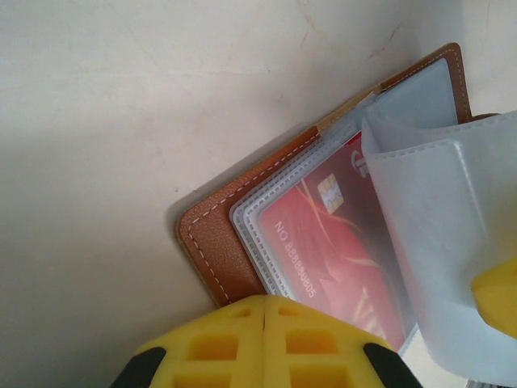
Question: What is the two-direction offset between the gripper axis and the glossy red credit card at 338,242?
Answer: right 2.6 cm; up 1.0 cm

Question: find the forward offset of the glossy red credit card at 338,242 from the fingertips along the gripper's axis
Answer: 2.2 cm

